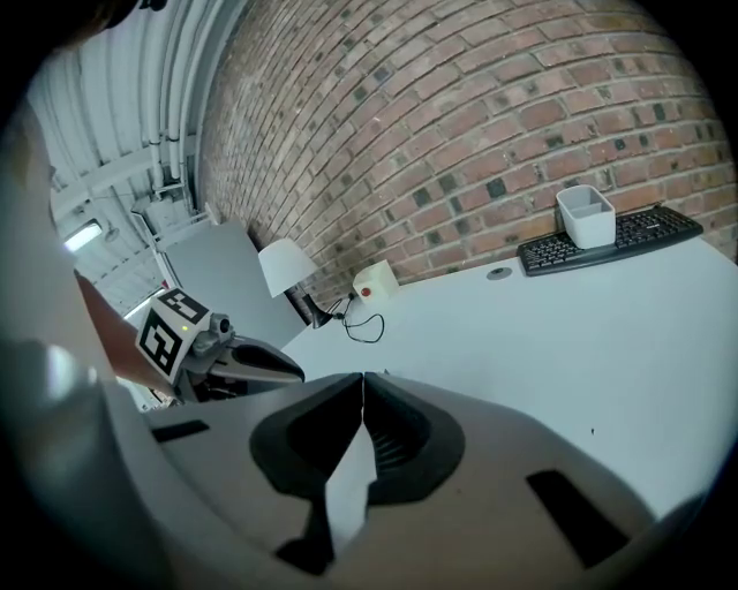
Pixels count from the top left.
Where along the depth axis is the point at (321, 339), counting from the camera?
56.6 cm

Which is farther out, the point at (360, 342) or the point at (379, 383)?
the point at (360, 342)

How far away does the point at (442, 361) sit from the point where this was shot?
23.9 cm

Find the distance between the point at (279, 175) and the camera.
65.6 cm

dist the point at (321, 339) to the point at (442, 361)?
42.6 cm

Determine whether the point at (325, 277) is positioned farther from the camera than the point at (339, 350).
yep

Between the point at (279, 175) and the point at (339, 350), what's the distance?
78.1 cm

